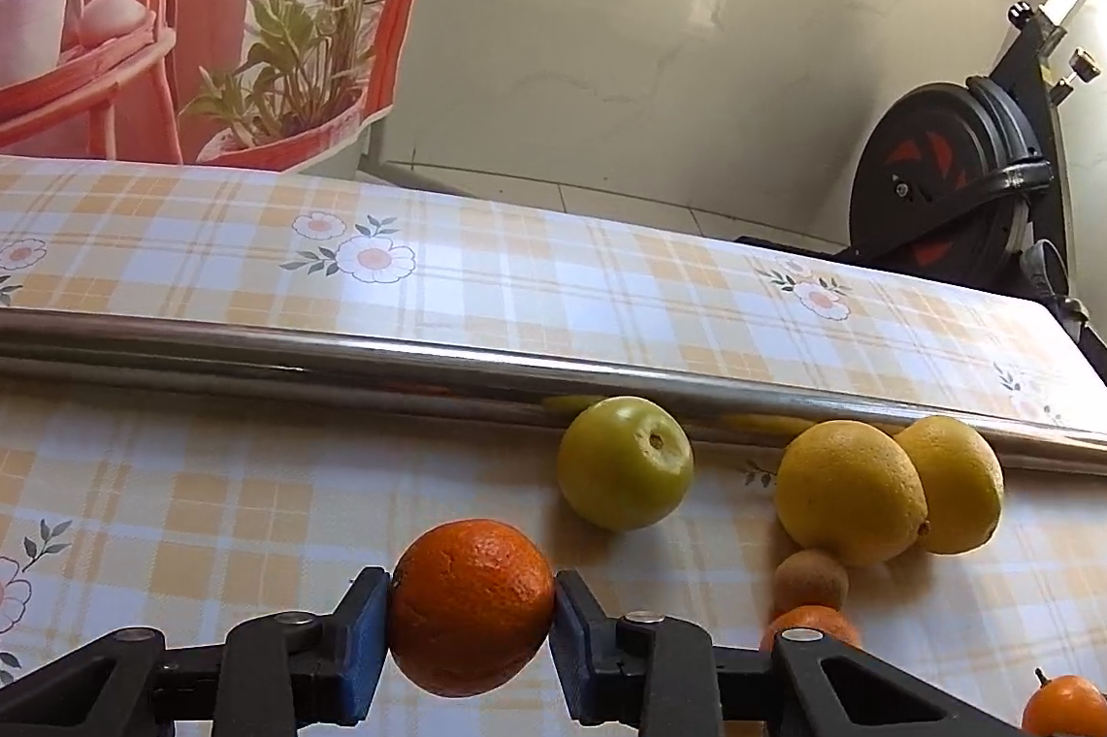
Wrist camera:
Query: If the rule is 'grab the orange located at [471, 605] unless it is closer to the camera than the green apple', should the orange located at [471, 605] be grabbed?
Result: no
Query: If a loop walks image rows from top to bottom, which of the orange located at [471, 605] or the green apple does it hit last?
Result: the orange
